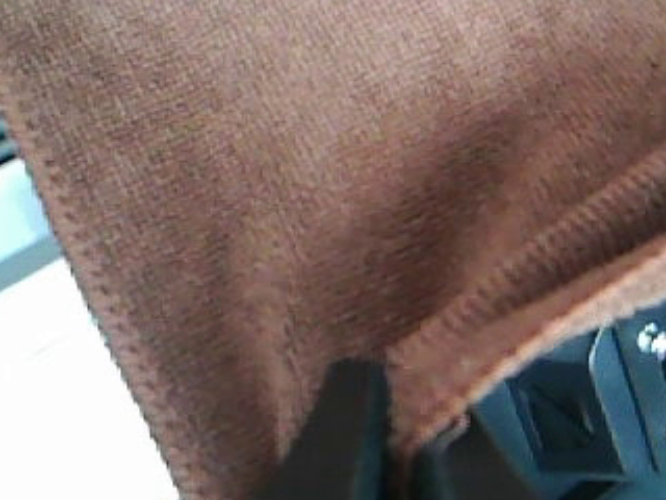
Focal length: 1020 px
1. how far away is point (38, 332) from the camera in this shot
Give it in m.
0.497 metres
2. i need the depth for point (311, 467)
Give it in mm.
93 millimetres
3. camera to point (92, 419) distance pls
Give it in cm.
52.4 centimetres
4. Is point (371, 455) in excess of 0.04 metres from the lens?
Yes
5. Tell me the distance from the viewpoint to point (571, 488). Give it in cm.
40.9 centimetres
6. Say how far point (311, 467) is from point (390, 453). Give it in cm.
1.1 centimetres
